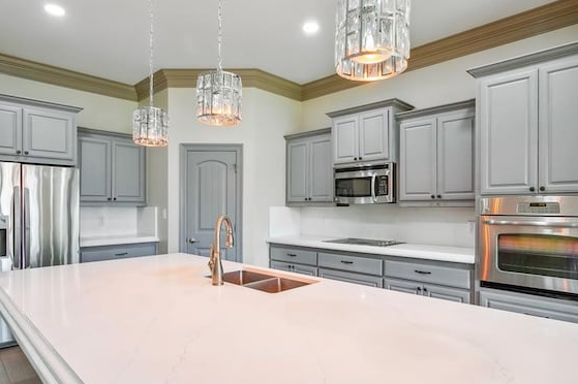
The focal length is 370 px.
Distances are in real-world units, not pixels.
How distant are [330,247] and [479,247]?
1344mm

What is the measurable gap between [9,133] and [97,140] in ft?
2.97

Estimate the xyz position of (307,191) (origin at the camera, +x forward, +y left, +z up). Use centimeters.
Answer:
(434, -22, 0)

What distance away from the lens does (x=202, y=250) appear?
4211 mm

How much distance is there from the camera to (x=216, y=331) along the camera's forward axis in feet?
3.62

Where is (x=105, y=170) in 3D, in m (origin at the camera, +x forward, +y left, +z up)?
(4.21, 2.08, 0.24)

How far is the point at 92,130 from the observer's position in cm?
408

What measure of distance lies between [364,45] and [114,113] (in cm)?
417

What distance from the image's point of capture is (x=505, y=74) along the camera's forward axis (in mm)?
2592

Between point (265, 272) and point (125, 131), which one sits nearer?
point (265, 272)

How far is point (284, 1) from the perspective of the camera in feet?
9.25

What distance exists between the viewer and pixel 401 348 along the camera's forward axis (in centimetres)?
98

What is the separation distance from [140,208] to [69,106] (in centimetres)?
149

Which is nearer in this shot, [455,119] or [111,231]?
[455,119]

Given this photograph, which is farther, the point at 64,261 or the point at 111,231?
the point at 111,231

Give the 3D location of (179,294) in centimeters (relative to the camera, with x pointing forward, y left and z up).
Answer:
(156, 47, -44)

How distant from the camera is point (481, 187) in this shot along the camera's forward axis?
269 centimetres

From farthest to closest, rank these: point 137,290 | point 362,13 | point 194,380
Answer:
point 137,290 > point 362,13 > point 194,380

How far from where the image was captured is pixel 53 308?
1.36 metres

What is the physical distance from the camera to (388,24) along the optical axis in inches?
47.2

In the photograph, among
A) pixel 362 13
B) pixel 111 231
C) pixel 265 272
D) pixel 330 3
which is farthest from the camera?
pixel 111 231

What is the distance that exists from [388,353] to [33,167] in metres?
3.55

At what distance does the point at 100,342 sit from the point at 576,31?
3.59 m
